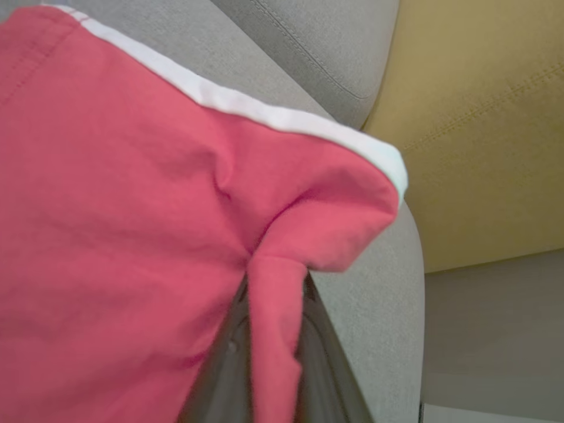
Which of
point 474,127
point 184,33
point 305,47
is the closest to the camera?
point 184,33

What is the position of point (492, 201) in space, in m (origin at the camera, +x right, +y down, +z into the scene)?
(0.279, -0.013, 0.392)

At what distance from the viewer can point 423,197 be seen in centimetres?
42.2

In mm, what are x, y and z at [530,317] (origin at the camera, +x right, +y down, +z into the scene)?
(380, 162, 432)

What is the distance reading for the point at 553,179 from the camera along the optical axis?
0.348m

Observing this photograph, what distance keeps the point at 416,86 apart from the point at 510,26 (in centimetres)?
12.1

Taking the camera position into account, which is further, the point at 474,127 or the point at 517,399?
the point at 517,399

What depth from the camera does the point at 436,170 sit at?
0.393m

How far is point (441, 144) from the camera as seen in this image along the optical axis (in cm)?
37.9

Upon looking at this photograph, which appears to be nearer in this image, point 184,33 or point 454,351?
point 184,33

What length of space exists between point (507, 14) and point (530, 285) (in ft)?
1.284

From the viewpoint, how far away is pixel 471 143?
35.9 centimetres

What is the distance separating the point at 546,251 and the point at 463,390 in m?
0.270

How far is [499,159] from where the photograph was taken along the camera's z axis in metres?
0.353

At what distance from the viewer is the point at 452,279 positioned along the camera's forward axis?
1.810ft

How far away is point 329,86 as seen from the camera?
1.459 feet

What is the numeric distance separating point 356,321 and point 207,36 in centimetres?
26.5
